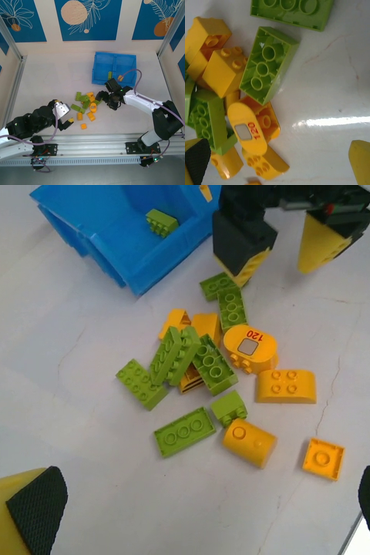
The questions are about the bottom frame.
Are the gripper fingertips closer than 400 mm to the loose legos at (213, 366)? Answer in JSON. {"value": true}
